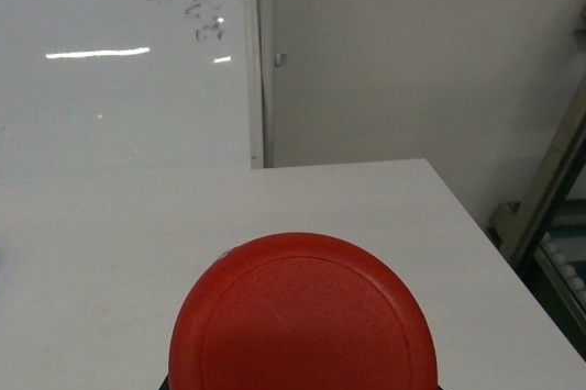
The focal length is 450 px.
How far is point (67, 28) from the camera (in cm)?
58.8
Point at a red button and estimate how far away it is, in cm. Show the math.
Position in the image: (302, 358)
Edge pixels: (169, 354), (435, 354)
Size in pixels = 435 − 169 = 266 px
Physical size ≈ 3.9 cm
Distance from the camera = focal length × physical size / size in pixels = 450 × 3.9 / 266 = 6.6 cm
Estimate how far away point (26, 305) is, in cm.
46.1
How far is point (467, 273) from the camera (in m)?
0.50
